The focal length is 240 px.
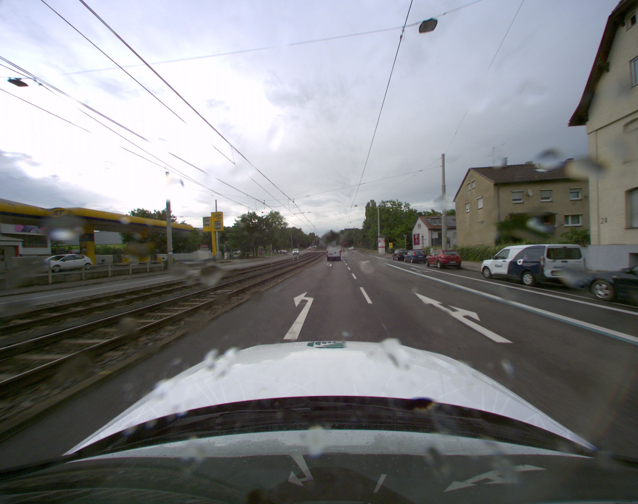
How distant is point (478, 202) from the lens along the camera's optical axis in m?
28.9

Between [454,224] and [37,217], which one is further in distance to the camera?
[454,224]

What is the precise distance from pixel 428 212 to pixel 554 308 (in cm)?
7147

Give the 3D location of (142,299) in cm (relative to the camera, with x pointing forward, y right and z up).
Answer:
(866, -656, -176)

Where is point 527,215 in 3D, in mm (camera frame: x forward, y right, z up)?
(22345, 19114, 3213)

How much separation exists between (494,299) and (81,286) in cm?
2225

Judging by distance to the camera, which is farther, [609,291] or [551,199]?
[551,199]

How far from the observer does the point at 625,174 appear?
1154cm

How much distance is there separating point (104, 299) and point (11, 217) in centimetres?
1920

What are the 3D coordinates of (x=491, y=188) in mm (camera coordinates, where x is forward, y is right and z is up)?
(26079, 18379, 6727)

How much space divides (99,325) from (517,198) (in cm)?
3355

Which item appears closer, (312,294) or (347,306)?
(347,306)

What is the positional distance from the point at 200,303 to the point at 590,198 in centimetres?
2000

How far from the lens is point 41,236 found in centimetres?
3906

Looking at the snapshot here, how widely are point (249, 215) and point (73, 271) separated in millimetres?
43280

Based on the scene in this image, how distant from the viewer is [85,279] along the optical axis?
17954 millimetres

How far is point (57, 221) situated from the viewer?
848 inches

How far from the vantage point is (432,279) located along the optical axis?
40.8 ft

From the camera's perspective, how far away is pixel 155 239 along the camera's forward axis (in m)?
55.4

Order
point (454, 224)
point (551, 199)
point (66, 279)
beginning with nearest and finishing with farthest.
point (66, 279)
point (551, 199)
point (454, 224)

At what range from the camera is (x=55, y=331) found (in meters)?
5.06

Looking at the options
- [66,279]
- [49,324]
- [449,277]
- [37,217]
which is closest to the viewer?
[49,324]

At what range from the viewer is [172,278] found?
16.9m
